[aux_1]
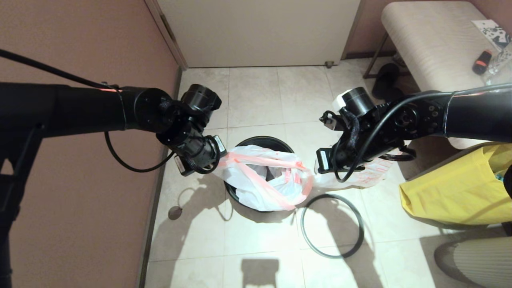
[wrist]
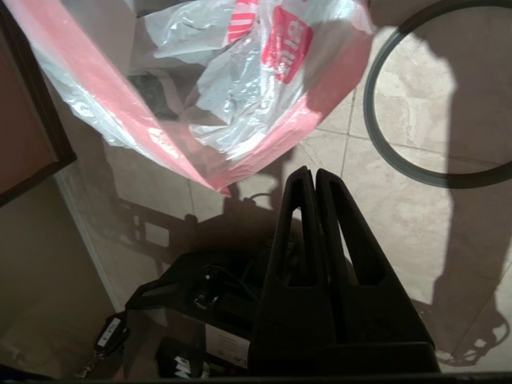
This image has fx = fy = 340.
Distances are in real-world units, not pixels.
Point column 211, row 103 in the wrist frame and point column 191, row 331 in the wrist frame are 41.5 centimeters apart.
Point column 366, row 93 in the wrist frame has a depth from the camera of 46.7 centimeters.
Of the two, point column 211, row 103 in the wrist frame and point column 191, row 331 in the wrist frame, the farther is point column 191, row 331 in the wrist frame.
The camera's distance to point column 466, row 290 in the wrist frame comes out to 59.3 centimeters.
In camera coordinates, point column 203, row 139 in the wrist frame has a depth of 23.1 centimeters.
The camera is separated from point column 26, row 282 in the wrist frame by 86.9 centimeters.
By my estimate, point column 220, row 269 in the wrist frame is 53.4 centimeters from the camera.
